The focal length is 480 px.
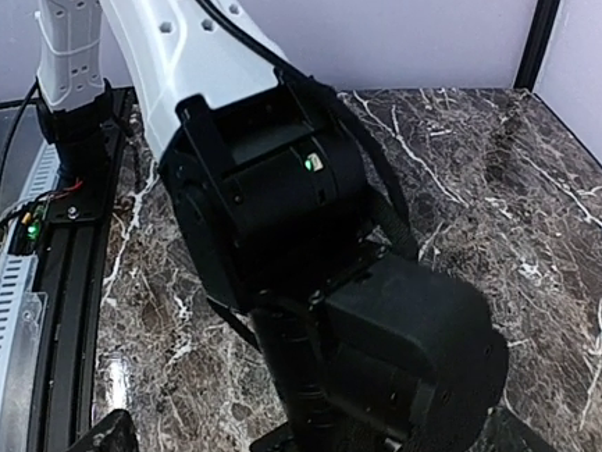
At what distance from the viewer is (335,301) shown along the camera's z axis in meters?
0.174

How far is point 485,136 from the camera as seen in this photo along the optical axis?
0.676m

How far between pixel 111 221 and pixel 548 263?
1.663 ft

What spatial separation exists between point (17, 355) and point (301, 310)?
34.7 centimetres

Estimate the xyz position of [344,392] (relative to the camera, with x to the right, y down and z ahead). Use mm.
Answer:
(17, 65, 178)

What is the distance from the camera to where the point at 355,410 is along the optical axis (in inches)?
6.93

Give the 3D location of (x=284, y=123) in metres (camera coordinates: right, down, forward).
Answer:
(-0.007, -0.042, 0.190)

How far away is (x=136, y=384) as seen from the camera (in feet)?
1.263

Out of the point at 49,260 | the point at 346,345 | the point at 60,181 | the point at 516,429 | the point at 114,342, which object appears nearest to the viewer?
the point at 516,429

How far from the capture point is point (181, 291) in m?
0.459

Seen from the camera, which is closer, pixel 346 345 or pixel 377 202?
pixel 346 345

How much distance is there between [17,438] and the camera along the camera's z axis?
1.081 ft

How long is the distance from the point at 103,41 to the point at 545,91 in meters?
0.790

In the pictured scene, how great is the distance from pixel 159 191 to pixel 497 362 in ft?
1.542

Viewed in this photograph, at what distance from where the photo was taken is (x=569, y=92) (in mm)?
737

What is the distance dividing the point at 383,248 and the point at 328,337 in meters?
0.044

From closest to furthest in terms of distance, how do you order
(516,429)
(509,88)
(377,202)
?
(516,429) < (377,202) < (509,88)

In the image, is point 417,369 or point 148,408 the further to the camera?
point 148,408

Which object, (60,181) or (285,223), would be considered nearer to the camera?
(285,223)

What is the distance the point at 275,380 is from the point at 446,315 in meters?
0.109

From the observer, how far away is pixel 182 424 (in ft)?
1.191

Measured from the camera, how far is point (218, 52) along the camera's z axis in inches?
7.23

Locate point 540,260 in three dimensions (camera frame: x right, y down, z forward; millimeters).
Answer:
(278, 43, 506)
